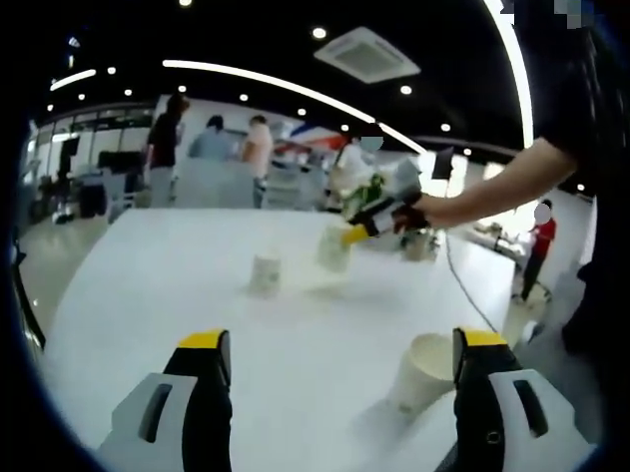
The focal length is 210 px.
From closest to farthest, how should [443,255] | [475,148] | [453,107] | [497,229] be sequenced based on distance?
[443,255] < [453,107] < [497,229] < [475,148]

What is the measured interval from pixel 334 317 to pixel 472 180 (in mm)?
5724

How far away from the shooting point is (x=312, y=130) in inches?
210.84

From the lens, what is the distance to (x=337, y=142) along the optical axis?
223.05 inches

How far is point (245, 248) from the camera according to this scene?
1.995 feet

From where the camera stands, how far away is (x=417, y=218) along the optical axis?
0.362 metres

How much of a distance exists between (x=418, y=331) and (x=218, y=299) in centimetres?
38.9

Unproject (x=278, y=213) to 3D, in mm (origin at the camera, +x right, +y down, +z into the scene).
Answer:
(-211, -130, 1196)

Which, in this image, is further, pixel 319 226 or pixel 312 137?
pixel 312 137

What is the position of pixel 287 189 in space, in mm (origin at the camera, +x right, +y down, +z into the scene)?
(-360, -594, 2646)

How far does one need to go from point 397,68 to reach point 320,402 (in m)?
2.757

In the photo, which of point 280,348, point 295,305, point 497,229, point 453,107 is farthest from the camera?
point 497,229

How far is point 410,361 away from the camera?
166 millimetres

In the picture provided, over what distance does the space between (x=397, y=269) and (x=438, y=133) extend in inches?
198.87

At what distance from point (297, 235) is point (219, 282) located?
459mm

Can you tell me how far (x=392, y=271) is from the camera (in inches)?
25.00

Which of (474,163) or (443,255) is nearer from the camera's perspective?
(443,255)

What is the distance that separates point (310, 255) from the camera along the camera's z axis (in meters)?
0.651

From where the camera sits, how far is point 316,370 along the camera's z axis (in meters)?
0.247

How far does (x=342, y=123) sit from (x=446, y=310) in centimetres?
613.8

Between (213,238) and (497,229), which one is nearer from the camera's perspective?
(213,238)

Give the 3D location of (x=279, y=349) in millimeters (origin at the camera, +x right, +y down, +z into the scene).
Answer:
(-56, 164, 275)

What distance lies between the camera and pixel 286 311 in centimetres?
36.8
